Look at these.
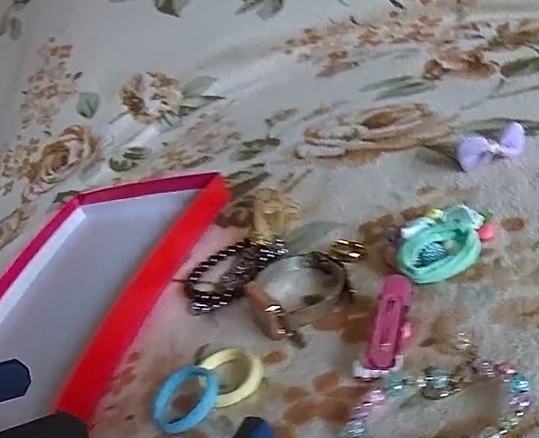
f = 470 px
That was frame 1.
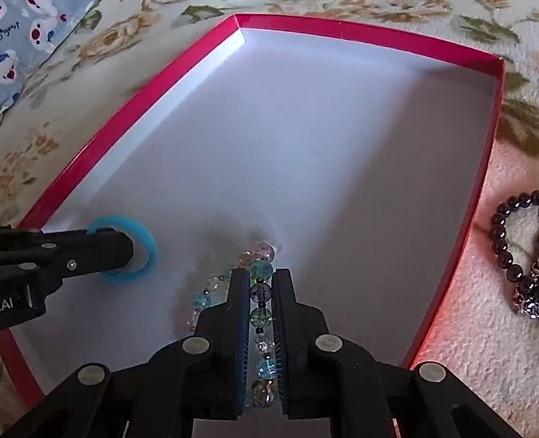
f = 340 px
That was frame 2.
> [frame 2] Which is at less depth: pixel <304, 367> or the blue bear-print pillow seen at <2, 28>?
pixel <304, 367>
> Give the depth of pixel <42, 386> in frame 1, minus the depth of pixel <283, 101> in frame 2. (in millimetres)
85mm
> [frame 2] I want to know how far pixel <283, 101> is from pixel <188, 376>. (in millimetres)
173mm
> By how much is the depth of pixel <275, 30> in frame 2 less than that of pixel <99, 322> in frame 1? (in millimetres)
88mm
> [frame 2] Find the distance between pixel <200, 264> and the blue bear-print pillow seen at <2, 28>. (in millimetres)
545mm
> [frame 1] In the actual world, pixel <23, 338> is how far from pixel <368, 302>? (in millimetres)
292mm
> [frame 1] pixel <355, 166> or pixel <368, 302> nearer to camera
pixel <368, 302>
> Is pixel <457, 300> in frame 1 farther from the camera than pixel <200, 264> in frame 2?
yes
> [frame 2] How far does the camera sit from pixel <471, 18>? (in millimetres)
210mm
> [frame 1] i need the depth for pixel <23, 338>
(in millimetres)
349mm
